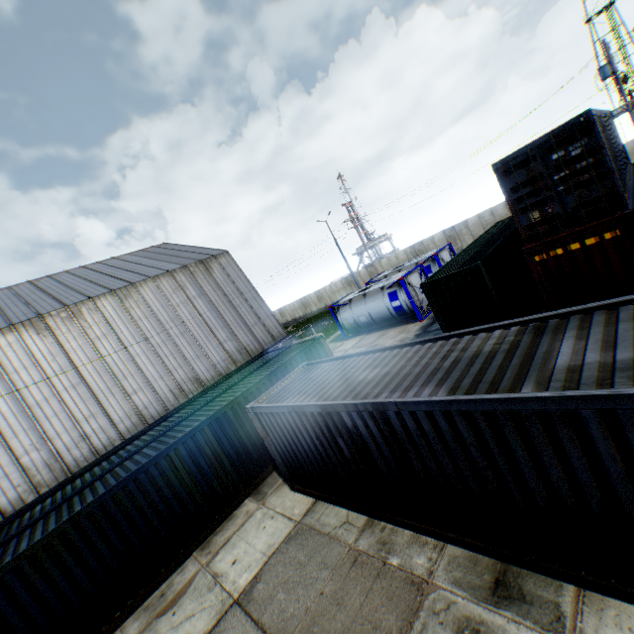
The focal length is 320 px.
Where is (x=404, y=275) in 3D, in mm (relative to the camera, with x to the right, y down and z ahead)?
(5341, -2505, 19312)

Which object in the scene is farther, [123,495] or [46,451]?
[46,451]

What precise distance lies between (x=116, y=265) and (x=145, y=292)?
881 centimetres

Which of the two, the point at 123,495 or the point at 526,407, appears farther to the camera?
the point at 123,495

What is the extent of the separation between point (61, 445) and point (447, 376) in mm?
21910

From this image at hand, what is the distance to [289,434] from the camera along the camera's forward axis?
27.3 feet

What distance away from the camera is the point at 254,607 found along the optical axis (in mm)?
6547

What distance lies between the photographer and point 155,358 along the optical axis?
22.5 meters

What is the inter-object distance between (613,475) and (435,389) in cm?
222

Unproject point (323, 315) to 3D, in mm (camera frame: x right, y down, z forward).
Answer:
(932, -215, 45875)

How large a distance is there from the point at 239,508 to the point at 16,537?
19.9ft

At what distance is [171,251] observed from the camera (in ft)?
107

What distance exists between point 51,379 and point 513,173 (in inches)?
1001

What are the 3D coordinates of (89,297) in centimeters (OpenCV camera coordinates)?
(-1580, -134, 2203)

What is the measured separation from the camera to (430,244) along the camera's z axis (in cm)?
3441

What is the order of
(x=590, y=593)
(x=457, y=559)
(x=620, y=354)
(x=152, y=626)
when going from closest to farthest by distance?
(x=620, y=354), (x=590, y=593), (x=457, y=559), (x=152, y=626)

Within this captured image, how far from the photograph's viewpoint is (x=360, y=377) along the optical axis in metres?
7.28

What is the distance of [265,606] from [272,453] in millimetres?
3501

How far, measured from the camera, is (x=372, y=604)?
5449mm

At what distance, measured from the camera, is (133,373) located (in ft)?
70.0

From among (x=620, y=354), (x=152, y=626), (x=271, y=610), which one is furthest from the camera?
(x=152, y=626)

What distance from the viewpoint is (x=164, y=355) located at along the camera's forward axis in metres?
22.9

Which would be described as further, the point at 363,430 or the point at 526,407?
the point at 363,430
